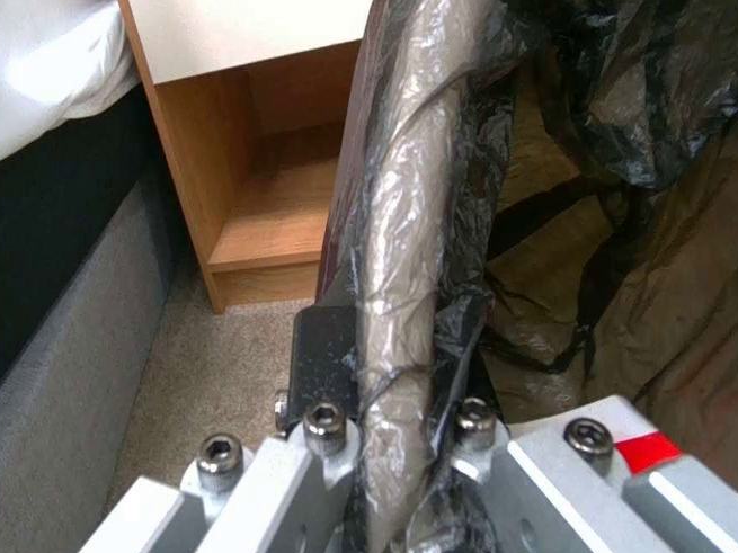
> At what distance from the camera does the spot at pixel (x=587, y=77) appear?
20.2 centimetres.
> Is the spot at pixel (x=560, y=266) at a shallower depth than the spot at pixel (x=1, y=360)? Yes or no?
Yes.
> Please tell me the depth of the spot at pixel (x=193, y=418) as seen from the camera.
66.7 centimetres.
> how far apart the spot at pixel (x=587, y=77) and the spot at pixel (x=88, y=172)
55.4 centimetres.
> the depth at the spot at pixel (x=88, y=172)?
59.1 centimetres.
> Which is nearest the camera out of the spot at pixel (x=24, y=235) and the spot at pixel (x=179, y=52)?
The spot at pixel (x=24, y=235).
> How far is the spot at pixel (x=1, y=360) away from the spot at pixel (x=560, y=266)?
46.9 centimetres.
